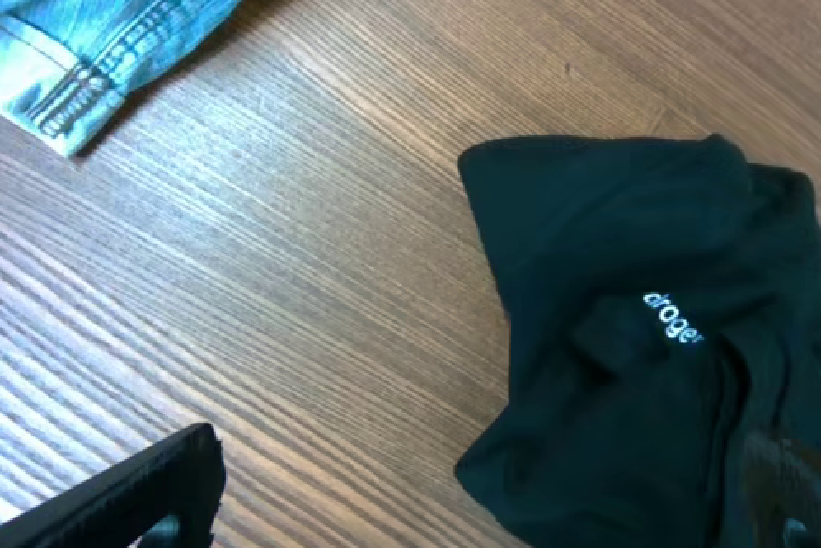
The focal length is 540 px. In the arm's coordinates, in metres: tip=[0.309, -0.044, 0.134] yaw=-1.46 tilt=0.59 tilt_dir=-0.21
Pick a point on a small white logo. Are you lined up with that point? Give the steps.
Small white logo: at (673, 321)
Where the gripper would land: (413, 369)
Gap right in the picture ≈ 0.109 m
Gap up in the picture ≈ 0.023 m
Picture right, in the arm's axes = (cos(yaw), sin(yaw)) = (cos(-1.46), sin(-1.46)) = (0.111, -0.994)
Picture up, in the arm's axes = (-sin(yaw), cos(yaw)) = (0.994, 0.111)
Move = gap right * picture right + gap up * picture up = 0.109 * (0.111, -0.994) + 0.023 * (0.994, 0.111) = (0.035, -0.106) m
New position = tip + move = (0.309, -0.044) + (0.035, -0.106) = (0.344, -0.150) m
Distance to move = sqrt(0.035^2 + (-0.106)^2) = 0.112 m
Lined up (within 0.02 m)? 0.112 >= 0.02, so no
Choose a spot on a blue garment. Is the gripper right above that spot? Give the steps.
Blue garment: at (76, 30)
Where the gripper would land: (413, 369)
Gap right in the picture ≈ -0.135 m
Gap up in the picture ≈ 0.133 m
Picture right, in the arm's axes = (cos(yaw), sin(yaw)) = (cos(-1.46), sin(-1.46)) = (0.111, -0.994)
Picture up, in the arm's axes = (-sin(yaw), cos(yaw)) = (0.994, 0.111)
Move = gap right * picture right + gap up * picture up = -0.135 * (0.111, -0.994) + 0.133 * (0.994, 0.111) = (0.117, 0.149) m
New position = tip + move = (0.309, -0.044) + (0.117, 0.149) = (0.426, 0.105) m
Distance to move = sqrt(0.117^2 + 0.149^2) = 0.189 m
Lined up (within 0.02 m)? 0.189 >= 0.02, so no
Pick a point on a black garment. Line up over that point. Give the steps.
Black garment: at (628, 220)
Where the gripper would land: (413, 369)
Gap right in the picture ≈ 0.087 m
Gap up in the picture ≈ 0.066 m
Picture right, in the arm's axes = (cos(yaw), sin(yaw)) = (cos(-1.46), sin(-1.46)) = (0.111, -0.994)
Picture up, in the arm's axes = (-sin(yaw), cos(yaw)) = (0.994, 0.111)
Move = gap right * picture right + gap up * picture up = 0.087 * (0.111, -0.994) + 0.066 * (0.994, 0.111) = (0.075, -0.079) m
New position = tip + move = (0.309, -0.044) + (0.075, -0.079) = (0.384, -0.123) m
Distance to move = sqrt(0.075^2 + (-0.079)^2) = 0.109 m
Already lined up (within 0.02 m)? 0.109 >= 0.02, so no
